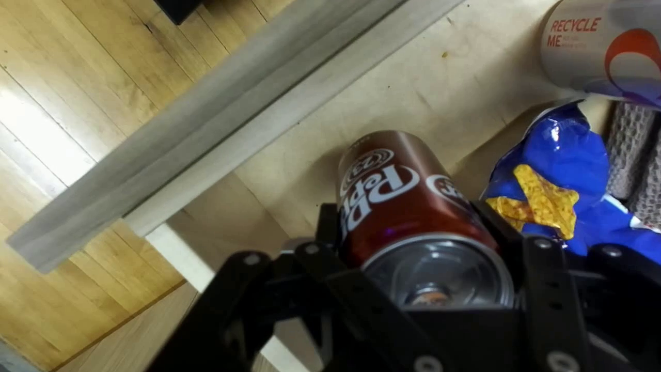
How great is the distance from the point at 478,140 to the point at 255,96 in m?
0.162

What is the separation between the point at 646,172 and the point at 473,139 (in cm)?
9.7

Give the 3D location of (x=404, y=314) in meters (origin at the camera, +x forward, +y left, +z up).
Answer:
(0.088, -0.017, -0.030)

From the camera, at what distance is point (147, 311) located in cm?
105.9

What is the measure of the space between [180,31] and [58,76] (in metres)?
0.342

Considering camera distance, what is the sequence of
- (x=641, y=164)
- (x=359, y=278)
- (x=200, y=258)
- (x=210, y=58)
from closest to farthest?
(x=359, y=278) → (x=200, y=258) → (x=641, y=164) → (x=210, y=58)

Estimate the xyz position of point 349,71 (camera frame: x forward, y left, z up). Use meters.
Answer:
(0.139, -0.006, 0.042)

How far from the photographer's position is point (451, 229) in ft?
0.403

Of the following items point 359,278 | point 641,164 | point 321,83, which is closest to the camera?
point 359,278

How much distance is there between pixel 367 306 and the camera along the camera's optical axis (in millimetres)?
90

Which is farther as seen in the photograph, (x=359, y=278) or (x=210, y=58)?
(x=210, y=58)

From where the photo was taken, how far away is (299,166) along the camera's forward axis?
0.830 ft

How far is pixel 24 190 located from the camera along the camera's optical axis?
1.063 meters

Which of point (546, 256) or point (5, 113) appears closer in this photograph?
point (546, 256)

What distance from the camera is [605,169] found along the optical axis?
203 mm

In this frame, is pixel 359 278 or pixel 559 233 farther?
pixel 559 233

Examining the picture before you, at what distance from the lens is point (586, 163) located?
0.659ft

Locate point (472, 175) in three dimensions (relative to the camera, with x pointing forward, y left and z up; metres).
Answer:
(0.251, -0.092, 0.007)

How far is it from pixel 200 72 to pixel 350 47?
34.86 inches

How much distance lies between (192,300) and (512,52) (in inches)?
33.64

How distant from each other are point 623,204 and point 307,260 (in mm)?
219

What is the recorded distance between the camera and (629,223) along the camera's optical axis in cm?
22.6

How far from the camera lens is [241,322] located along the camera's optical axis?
95 millimetres
